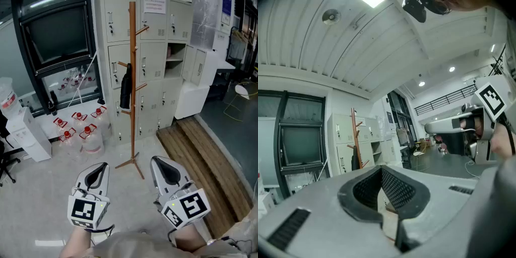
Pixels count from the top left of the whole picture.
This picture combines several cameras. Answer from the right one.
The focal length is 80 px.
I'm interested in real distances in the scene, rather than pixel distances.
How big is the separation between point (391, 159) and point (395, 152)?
391mm

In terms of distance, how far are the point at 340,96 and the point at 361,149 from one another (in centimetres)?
137.0

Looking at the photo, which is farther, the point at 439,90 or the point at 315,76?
the point at 439,90

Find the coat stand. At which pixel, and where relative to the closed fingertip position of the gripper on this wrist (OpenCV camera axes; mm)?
[355,137], offset (-281, 30, 552)

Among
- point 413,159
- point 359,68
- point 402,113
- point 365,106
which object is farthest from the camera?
point 402,113

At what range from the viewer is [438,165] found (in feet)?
6.728

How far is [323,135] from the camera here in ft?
3.983

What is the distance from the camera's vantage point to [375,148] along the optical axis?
1618mm

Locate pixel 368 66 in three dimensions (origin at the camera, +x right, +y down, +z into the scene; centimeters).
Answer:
(-38.6, -137.3, 136.3)

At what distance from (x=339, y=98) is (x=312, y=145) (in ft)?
3.856

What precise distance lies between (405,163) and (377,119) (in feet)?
6.399

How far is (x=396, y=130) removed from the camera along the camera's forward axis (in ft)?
10.369

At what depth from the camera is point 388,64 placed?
1419mm

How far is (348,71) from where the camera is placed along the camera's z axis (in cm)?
132.4

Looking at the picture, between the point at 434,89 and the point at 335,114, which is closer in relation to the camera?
the point at 335,114

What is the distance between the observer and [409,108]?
21.249 ft

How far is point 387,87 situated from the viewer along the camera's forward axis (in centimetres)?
191.1

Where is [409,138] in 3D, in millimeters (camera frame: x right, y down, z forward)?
(1044, 446, 3418)
